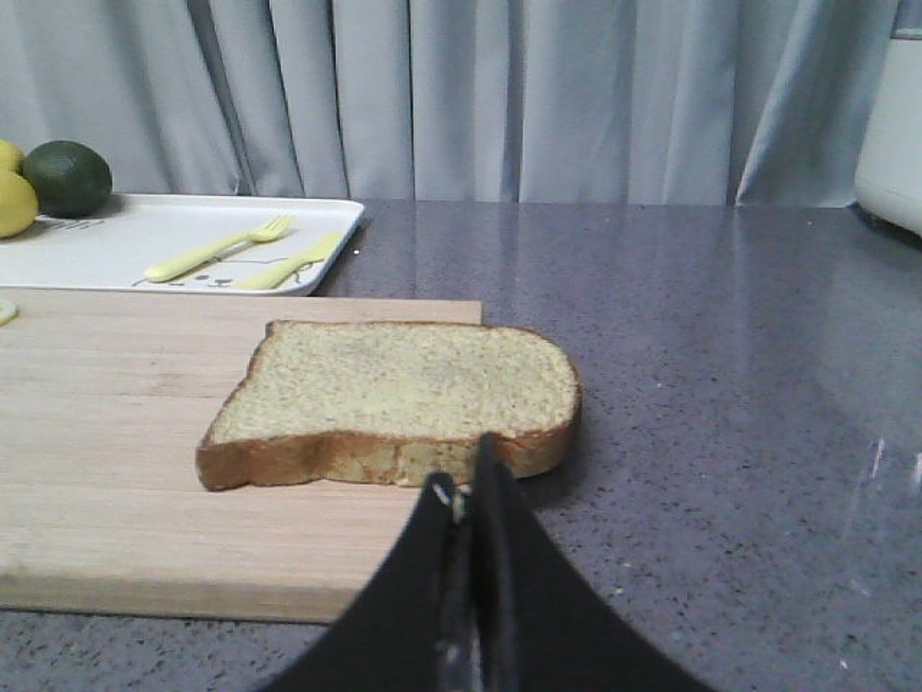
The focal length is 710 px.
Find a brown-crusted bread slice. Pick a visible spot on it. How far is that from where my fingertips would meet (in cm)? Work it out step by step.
Where the fingertips would meet: pixel (474, 524), depth ≈ 11.7 cm
Brown-crusted bread slice: pixel (360, 402), depth ≈ 27.9 cm
Forward = object depth − fingertip depth = 27.9 − 11.7 = 16.2 cm
Right of the fingertips ≈ -4.1 cm
Down from the fingertips ≈ -0.3 cm
Total distance = √(forward² + right² + down²) = √(16.2² + (-4.1)² + (-0.3)²) = 16.7 cm
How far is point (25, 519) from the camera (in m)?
0.238
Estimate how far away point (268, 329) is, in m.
0.341
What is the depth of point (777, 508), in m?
0.274
